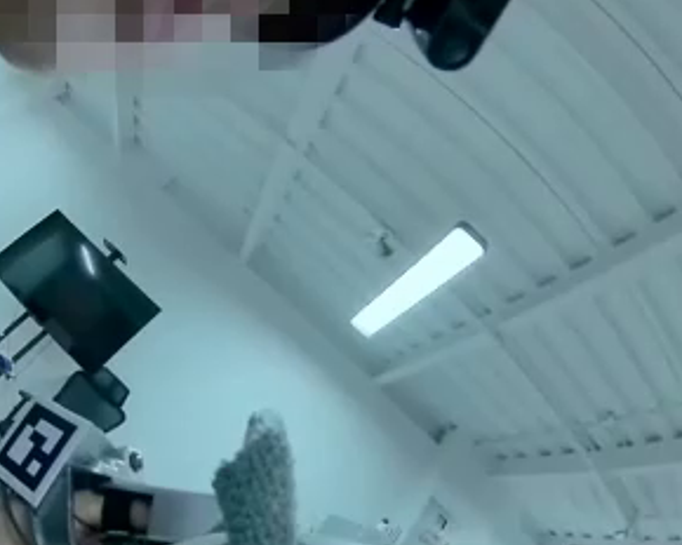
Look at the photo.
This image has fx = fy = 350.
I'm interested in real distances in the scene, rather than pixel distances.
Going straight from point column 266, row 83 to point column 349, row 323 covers 204 cm.
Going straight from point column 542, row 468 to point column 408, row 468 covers 117 cm.
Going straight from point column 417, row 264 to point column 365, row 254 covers 80 cm.
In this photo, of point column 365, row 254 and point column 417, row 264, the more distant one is point column 365, row 254.
